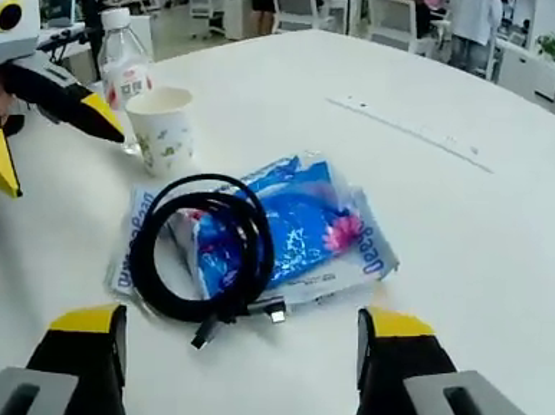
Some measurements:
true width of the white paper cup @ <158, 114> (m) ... 0.059
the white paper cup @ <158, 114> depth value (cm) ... 27.1
